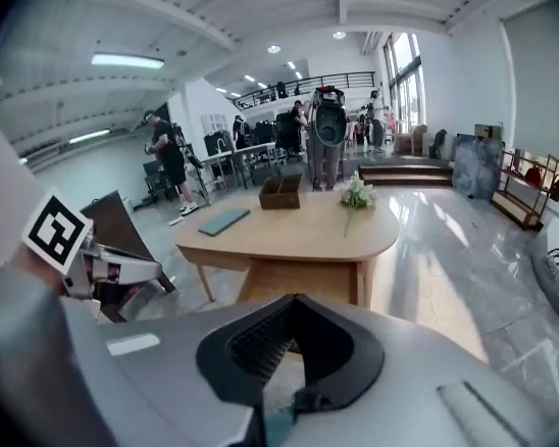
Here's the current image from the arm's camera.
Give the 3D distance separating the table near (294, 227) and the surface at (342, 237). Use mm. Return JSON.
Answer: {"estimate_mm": 172}
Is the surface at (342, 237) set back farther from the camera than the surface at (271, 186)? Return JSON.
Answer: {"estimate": false}
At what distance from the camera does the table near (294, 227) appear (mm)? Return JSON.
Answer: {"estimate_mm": 531}
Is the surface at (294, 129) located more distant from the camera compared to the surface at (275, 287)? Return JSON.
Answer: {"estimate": true}
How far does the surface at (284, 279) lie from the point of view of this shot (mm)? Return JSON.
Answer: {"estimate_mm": 479}
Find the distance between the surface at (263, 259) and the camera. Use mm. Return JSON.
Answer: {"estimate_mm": 549}
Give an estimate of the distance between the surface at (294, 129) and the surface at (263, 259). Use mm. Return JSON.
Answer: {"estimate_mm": 3446}
